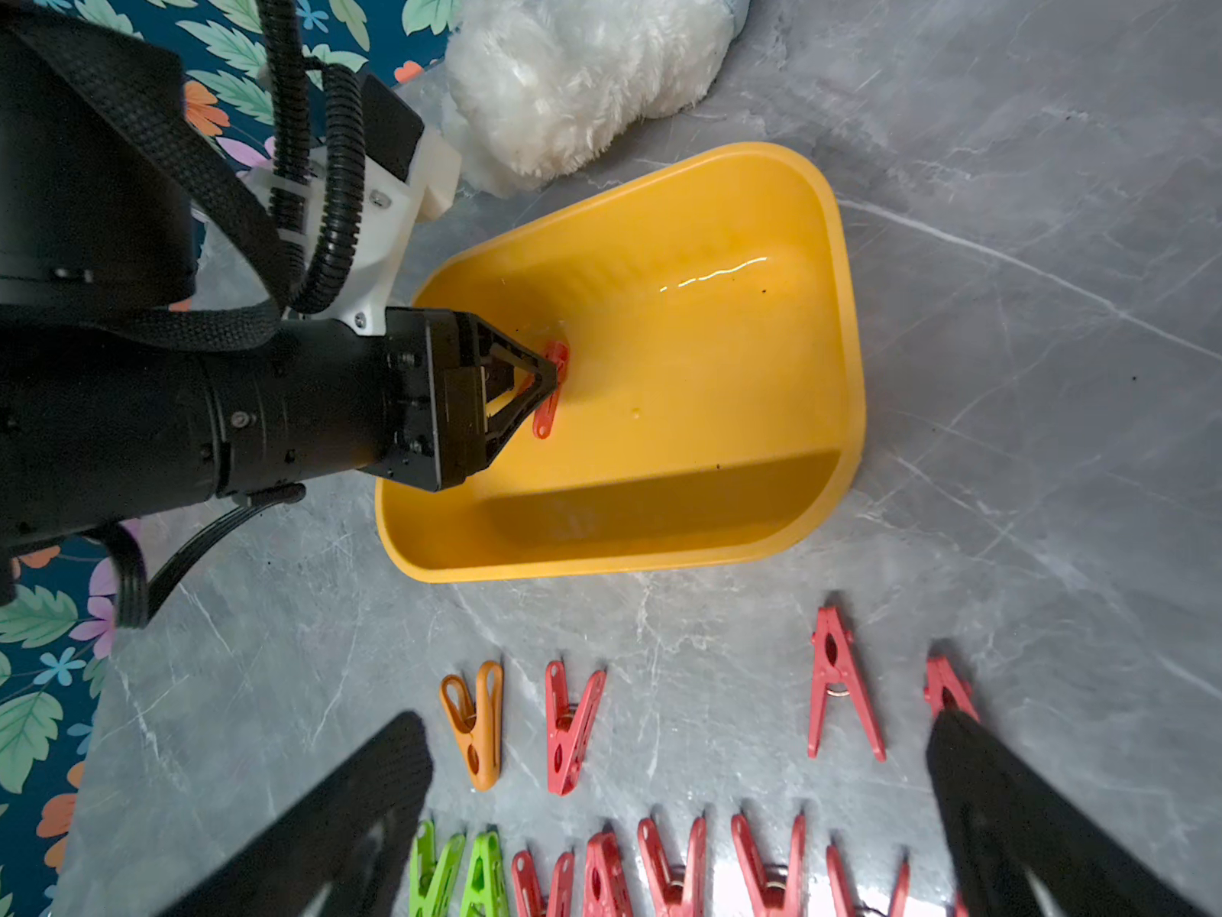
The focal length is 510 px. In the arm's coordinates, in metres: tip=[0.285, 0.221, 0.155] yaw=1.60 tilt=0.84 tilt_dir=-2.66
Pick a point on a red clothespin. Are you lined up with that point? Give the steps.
Red clothespin: at (835, 670)
Where the gripper would land, going straight down: (810, 666)
Error right in the image ≈ 0.010 m
Error up in the image ≈ 0.000 m
Image right, in the arm's axes = (cos(yaw), sin(yaw)) = (cos(1.60), sin(1.60)) = (-0.029, 1.000)
Image up, in the arm's axes = (-sin(yaw), cos(yaw)) = (-1.000, -0.029)
Move = error right × image right + error up × image up = 0.010 × (-0.029, 1.000) + 0.000 × (-1.000, -0.029) = (0.000, 0.010) m
Target = tip + move = (0.285, 0.221) + (0.000, 0.010) = (0.285, 0.231) m
Length of the move = √(0.000² + 0.010²) = 0.010 m
Lined up (within 0.02 m)? 0.010 < 0.02, so yes
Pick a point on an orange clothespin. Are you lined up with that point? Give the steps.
Orange clothespin: at (473, 714)
Where the gripper would land, going straight down: (810, 666)
Error right in the image ≈ -0.189 m
Error up in the image ≈ -0.034 m
Image right, in the arm's axes = (cos(yaw), sin(yaw)) = (cos(1.60), sin(1.60)) = (-0.029, 1.000)
Image up, in the arm's axes = (-sin(yaw), cos(yaw)) = (-1.000, -0.029)
Move = error right × image right + error up × image up = -0.189 × (-0.029, 1.000) + (-0.034) × (-1.000, -0.029) = (0.039, -0.188) m
Target = tip + move = (0.285, 0.221) + (0.039, -0.188) = (0.324, 0.033) m
Length of the move = √(0.039² + (-0.188)²) = 0.192 m
Lined up (within 0.02 m)? 0.192 ≥ 0.02, so no
